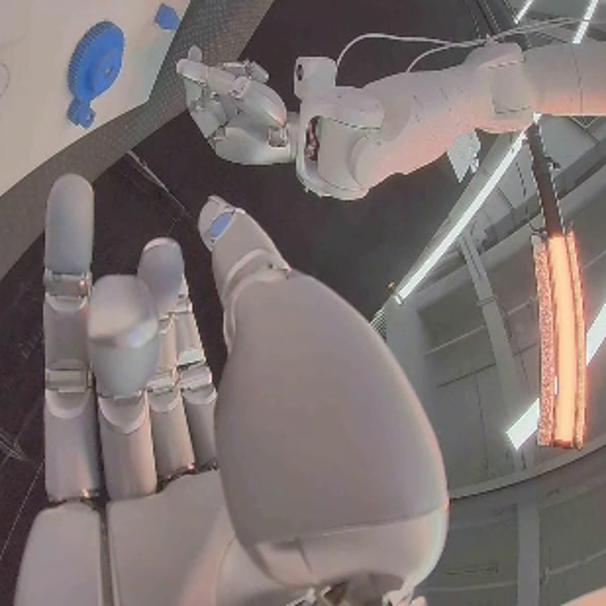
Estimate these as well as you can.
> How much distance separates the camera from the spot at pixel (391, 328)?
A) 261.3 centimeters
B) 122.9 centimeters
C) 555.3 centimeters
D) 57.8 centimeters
A) 261.3 centimeters
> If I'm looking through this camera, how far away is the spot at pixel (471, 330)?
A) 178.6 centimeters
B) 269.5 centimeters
B) 269.5 centimeters
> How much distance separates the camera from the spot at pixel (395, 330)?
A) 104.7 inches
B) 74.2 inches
A) 104.7 inches
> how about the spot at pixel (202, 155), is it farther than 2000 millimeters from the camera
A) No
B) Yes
A) No
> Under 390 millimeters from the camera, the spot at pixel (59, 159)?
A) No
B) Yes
B) Yes
